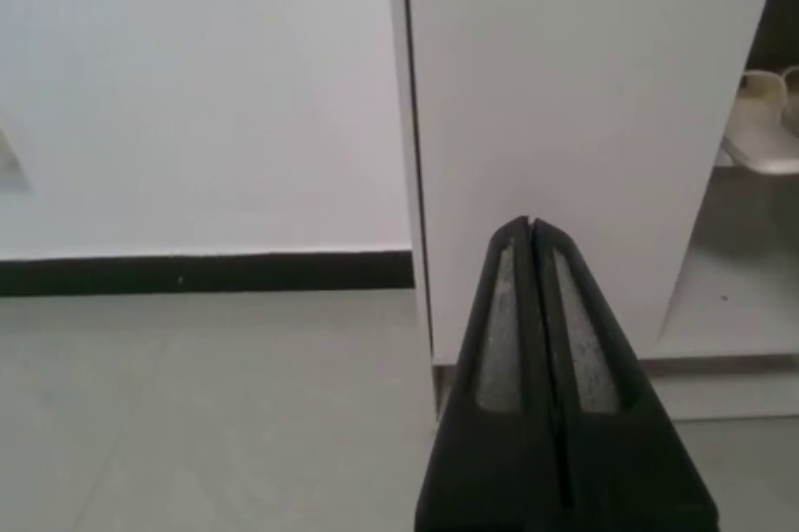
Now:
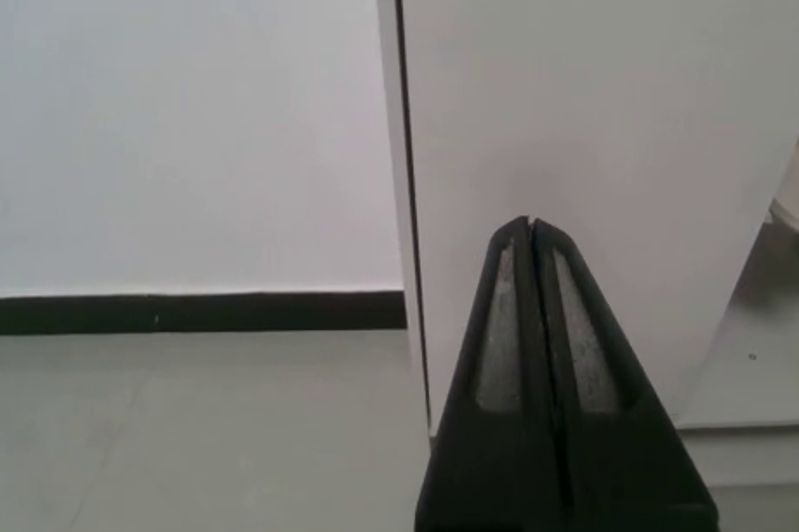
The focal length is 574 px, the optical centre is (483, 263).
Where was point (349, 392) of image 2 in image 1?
[359, 341]
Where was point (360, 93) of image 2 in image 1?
[368, 62]
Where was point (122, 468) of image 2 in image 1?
[154, 408]
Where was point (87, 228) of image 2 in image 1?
[118, 192]
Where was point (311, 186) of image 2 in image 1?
[323, 151]
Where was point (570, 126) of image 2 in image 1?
[550, 66]
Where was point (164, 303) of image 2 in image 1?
[187, 264]
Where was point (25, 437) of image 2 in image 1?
[64, 383]
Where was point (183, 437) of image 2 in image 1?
[208, 381]
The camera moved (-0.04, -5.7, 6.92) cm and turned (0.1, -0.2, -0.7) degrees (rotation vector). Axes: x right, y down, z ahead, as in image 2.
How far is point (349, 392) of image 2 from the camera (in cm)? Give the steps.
In image 1: (359, 341)
Lens distortion: small
Corrected for the turn = (359, 341) rotated by (-0.1, 0.2, 0.7) degrees = (360, 340)
Disparity in y = 340 − 392 = -52 px
Pixels from centre = 340 − 263 = 77 px
Depth = (focal length × move down − pixels from centre × move ahead) ÷ disparity = (574 × (-5.7) − 77 × 6.92) ÷ (-52) = (-3271.8 − 532.84) ÷ (-52) = -3804.64 ÷ (-52) = 73.2 cm
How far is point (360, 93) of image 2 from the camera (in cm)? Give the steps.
In image 1: (368, 62)
Lens distortion: small
Corrected for the turn = (368, 62) rotated by (-0.1, 0.2, 0.7) degrees = (373, 62)
Disparity in y = 62 − 93 = -31 px
Pixels from centre = 62 − 263 = -201 px
Depth = (focal length × move down − pixels from centre × move ahead) ÷ disparity = (574 × (-5.7) − (-201) × 6.92) ÷ (-31) = (-3271.8 − (-1390.92)) ÷ (-31) = -1880.88 ÷ (-31) = 60.7 cm
